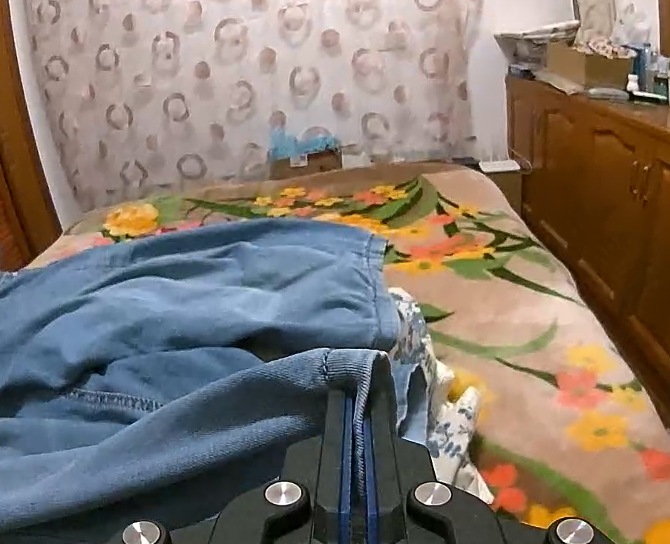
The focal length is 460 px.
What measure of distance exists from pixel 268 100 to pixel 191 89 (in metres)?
0.374

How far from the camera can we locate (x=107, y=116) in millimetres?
2122

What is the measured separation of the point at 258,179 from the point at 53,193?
1195 millimetres

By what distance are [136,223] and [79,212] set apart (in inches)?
50.78

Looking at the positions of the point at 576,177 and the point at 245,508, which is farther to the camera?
the point at 576,177

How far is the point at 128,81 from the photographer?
2.049 metres

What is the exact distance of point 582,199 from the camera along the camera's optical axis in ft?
5.092

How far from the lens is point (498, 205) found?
3.917 ft

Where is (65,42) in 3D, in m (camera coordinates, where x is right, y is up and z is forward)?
(-1.367, 1.170, 1.939)

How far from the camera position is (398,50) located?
2.023 meters

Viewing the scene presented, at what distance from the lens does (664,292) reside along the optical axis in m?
1.119

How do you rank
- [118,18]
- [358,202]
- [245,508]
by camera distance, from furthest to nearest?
1. [118,18]
2. [358,202]
3. [245,508]

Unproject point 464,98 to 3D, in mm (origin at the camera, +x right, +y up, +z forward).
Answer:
(604, 826, 2101)

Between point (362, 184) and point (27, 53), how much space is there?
1.997m

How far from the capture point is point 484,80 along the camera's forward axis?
2095mm

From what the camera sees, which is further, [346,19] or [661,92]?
[346,19]

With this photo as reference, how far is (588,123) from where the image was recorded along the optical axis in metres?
1.426

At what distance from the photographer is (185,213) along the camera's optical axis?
54.10 inches

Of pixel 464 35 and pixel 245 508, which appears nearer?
pixel 245 508

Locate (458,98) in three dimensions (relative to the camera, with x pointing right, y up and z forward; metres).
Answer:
(0.575, 0.823, 2.101)

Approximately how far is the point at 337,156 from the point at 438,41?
736 millimetres

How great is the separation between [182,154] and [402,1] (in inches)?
49.79

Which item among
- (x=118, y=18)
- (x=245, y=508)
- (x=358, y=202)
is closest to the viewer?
(x=245, y=508)
